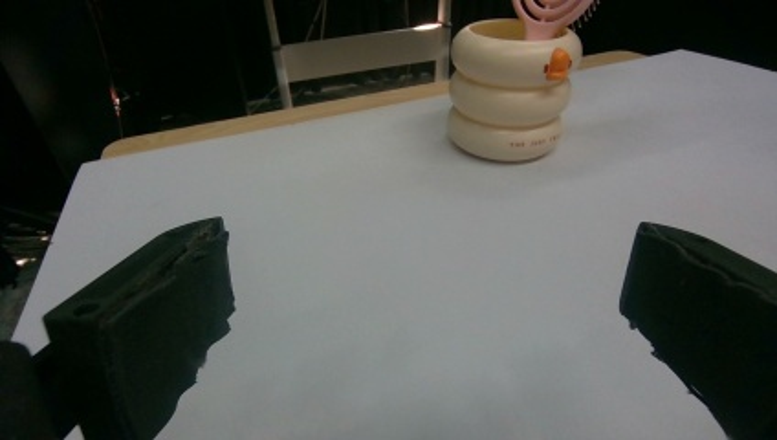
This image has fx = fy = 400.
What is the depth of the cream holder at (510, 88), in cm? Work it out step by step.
Physical size ≈ 9.7 cm
Opposite edges: (451, 80), (568, 101)
Size in pixels = √((568 − 451)² + (101 − 80)²) = 119 px
Distance = focal length × physical size ÷ size in pixels = 400 × 9.7 ÷ 119 = 32.6 cm
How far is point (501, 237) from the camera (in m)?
0.268
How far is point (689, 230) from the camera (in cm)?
26.9
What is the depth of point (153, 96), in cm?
177.3
